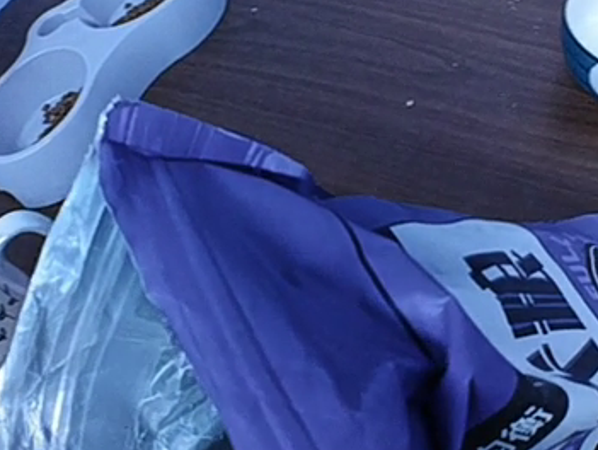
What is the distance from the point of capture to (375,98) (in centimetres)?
44.3

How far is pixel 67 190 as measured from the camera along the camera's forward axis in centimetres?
47.1

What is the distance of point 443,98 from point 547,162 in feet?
0.32

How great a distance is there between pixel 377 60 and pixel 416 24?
53mm

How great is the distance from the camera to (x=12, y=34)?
63.8 cm

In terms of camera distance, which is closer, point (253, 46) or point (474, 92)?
point (474, 92)

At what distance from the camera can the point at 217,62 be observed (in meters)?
0.51

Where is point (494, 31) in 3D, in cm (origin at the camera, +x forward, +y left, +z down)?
(45.0, -16.3, -16.4)

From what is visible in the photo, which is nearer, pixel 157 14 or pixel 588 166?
pixel 588 166

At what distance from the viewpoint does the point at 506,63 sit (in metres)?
0.43

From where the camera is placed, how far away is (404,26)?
0.48m

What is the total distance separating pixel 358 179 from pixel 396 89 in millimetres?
88

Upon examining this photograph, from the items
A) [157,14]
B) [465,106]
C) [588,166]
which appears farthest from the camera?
[157,14]

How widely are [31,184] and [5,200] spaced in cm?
6.0

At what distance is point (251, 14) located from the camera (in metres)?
0.53

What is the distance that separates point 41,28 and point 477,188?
1.499ft

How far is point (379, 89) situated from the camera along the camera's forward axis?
1.467ft

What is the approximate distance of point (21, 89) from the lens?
1.700 ft

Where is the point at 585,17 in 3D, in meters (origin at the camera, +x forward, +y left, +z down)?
(0.357, -0.201, -0.148)

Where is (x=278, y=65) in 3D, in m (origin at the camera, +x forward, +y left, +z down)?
(0.488, 0.019, -0.137)

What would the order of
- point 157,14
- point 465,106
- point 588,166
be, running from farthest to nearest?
1. point 157,14
2. point 465,106
3. point 588,166

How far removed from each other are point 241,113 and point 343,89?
8.6 cm
